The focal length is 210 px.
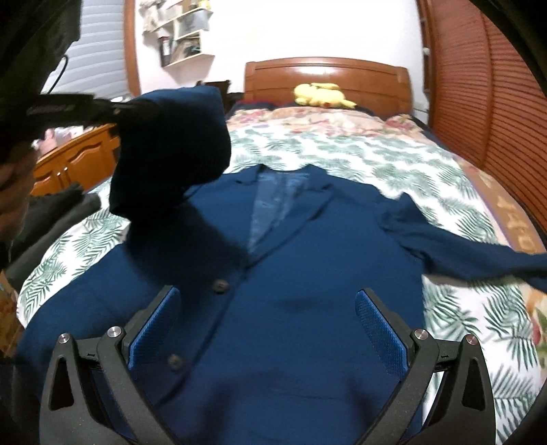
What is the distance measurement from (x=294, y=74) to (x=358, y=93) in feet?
1.815

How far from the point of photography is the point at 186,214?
361 millimetres

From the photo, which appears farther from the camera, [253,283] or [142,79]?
[142,79]

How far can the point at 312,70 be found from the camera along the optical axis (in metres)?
1.359

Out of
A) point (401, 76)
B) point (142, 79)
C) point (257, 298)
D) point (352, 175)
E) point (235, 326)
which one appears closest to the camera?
point (235, 326)

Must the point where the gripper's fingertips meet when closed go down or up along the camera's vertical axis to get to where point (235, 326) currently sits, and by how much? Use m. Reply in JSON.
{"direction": "down", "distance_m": 0.059}

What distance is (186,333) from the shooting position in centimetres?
17.9

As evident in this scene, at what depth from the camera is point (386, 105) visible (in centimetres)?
128.6

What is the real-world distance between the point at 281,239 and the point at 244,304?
0.128m

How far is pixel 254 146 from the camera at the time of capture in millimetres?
725

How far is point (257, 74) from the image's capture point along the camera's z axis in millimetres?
1520

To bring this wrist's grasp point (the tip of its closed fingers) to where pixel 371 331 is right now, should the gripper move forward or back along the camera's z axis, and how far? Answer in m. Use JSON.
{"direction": "back", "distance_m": 0.045}

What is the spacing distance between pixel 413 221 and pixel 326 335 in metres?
0.232

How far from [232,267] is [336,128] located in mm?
1058

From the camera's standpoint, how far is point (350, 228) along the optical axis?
30.1 centimetres

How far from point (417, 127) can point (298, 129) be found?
842mm

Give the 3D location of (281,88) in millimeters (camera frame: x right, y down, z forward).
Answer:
(114, -1176, 1501)

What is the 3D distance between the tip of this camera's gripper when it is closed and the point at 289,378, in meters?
0.091

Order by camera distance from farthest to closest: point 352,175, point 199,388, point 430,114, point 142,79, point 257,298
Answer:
point 142,79
point 430,114
point 352,175
point 257,298
point 199,388

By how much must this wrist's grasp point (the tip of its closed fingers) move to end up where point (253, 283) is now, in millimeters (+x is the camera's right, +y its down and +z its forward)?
(-18, 28, 106)

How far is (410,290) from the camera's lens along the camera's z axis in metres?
0.192

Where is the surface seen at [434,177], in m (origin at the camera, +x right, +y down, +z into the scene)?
(0.439, -0.133, 0.417)

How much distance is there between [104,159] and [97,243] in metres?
1.015

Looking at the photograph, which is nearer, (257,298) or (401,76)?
(257,298)

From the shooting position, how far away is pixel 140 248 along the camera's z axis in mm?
290

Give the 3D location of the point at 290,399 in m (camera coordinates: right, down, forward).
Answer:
(0.018, 0.136, 0.124)

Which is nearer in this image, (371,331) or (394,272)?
(371,331)
